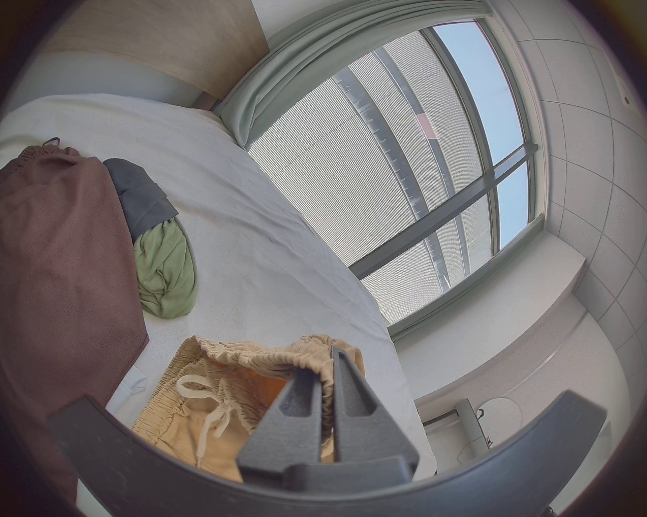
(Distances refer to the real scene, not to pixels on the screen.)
est. distance the spot at 200,301 to the spot at 379,297:
67.2 inches.
distance from the spot at 165,233 to the spot at 242,290:
7.0 inches.
front-most of the spot at 165,233, the spot at 242,290:
The spot at 165,233.
nearest to cam (the spot at 383,340|the spot at 403,297):
The spot at 383,340.
the spot at 200,301 depth:
9.3 inches.
camera-to-spot at 336,324 distance:
23.8 inches.
sensor-to-spot at 379,297 distance:
68.0 inches.
straight-line distance the spot at 336,324 to the spot at 383,340:
23.9 inches.
